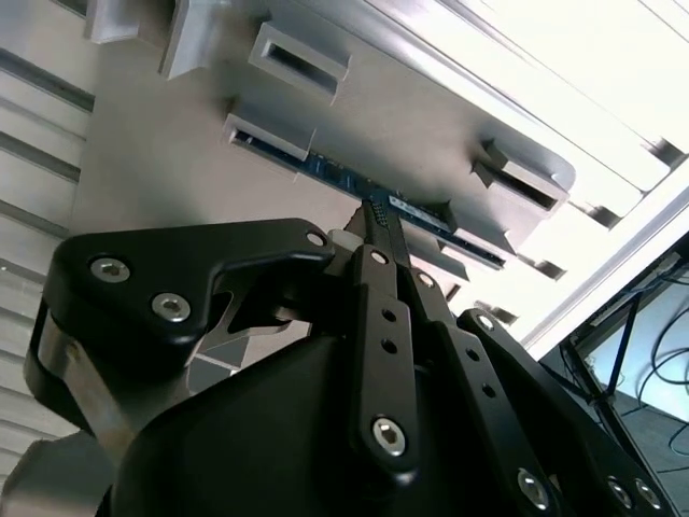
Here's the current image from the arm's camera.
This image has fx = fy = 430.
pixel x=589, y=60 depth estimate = 18.0 centimeters
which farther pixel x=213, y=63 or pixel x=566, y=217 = Pixel x=566, y=217
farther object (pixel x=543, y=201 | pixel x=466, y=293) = Pixel x=466, y=293
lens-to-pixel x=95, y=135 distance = 19.8 centimeters
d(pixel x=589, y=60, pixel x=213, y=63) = 16.0 centimeters
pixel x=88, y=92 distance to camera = 19.3 centimeters
